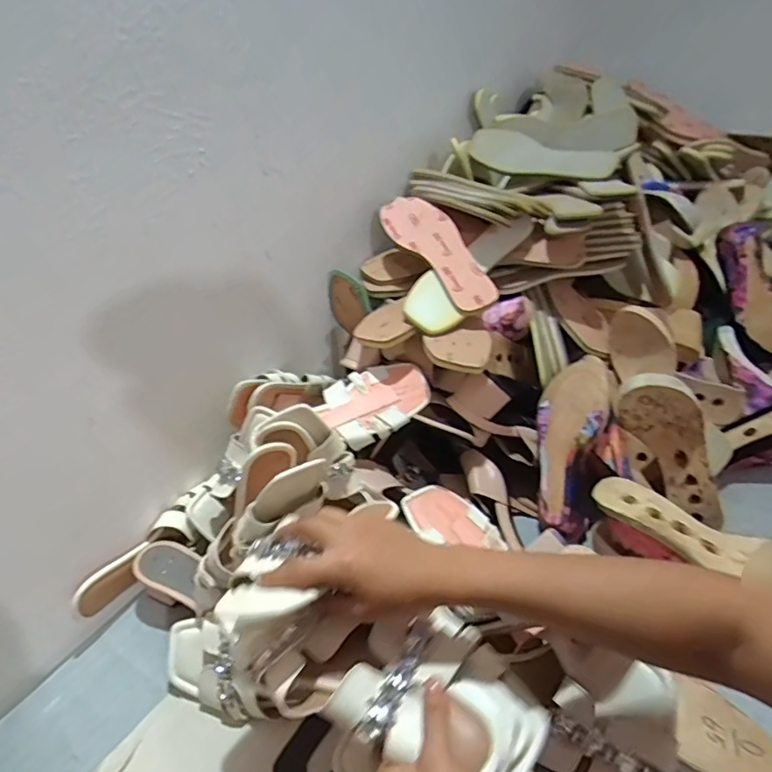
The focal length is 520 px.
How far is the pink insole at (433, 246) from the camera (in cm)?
72.6
